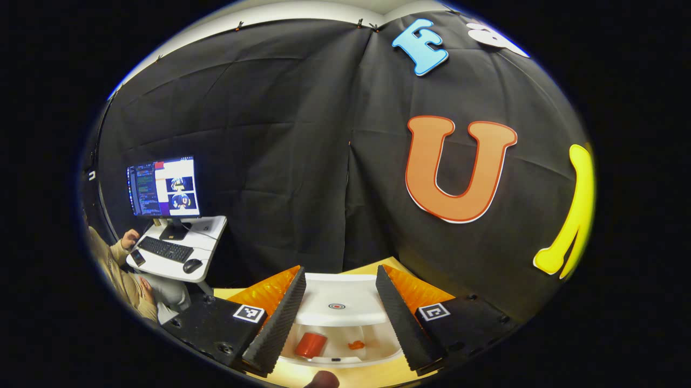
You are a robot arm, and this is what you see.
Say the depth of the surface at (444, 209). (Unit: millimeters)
Approximately 387 mm.
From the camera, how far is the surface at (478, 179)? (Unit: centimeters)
Depth: 30.1 cm.
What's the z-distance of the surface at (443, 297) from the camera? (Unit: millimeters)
The surface at (443, 297) sits about 80 mm away.
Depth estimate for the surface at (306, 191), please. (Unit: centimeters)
The depth is 73.3 cm.
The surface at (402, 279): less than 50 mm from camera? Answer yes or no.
No
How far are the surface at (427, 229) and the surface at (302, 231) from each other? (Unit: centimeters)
They're about 58.4 cm apart.
